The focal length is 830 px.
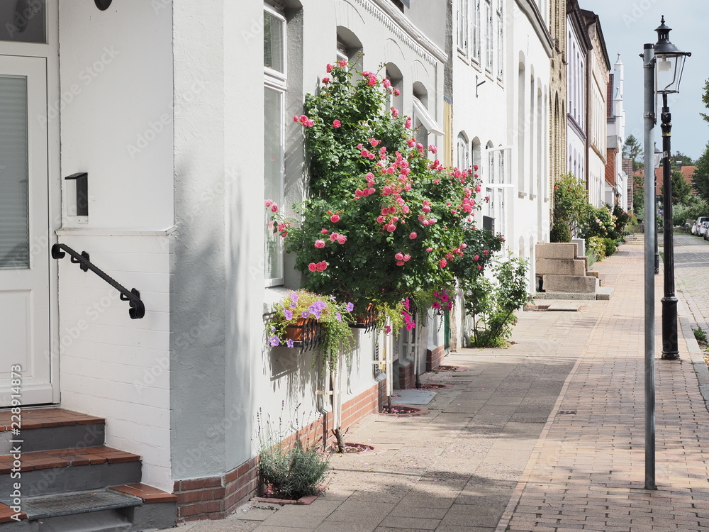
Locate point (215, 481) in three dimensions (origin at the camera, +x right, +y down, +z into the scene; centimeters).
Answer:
(-94, 146, 566)

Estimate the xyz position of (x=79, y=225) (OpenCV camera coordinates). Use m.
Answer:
(-2.00, -0.29, 6.07)

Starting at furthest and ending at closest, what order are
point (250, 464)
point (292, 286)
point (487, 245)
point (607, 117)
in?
point (607, 117) → point (487, 245) → point (292, 286) → point (250, 464)

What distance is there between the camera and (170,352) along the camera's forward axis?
555cm

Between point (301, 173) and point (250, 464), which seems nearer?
point (250, 464)

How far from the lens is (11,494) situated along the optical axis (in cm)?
514

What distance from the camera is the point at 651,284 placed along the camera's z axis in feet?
20.7

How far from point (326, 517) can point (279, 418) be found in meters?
1.18

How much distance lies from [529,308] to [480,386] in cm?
1095

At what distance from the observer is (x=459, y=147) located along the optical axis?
576 inches

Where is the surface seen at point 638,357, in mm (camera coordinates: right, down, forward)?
(4703, 1521, 13789)

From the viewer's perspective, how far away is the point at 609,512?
5.84 m

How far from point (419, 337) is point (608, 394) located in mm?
2559

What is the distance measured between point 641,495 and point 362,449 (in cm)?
264

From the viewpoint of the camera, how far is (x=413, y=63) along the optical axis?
11.3m

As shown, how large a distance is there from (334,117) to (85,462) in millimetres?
3929

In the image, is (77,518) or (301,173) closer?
(77,518)

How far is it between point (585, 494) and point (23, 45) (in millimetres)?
5302

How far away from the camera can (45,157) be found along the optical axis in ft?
19.9

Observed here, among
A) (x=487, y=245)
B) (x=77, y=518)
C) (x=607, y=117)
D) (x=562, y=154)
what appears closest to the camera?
(x=77, y=518)

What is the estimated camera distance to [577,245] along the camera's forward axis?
25594mm

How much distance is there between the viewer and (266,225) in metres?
7.22

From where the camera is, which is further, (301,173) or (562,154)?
(562,154)
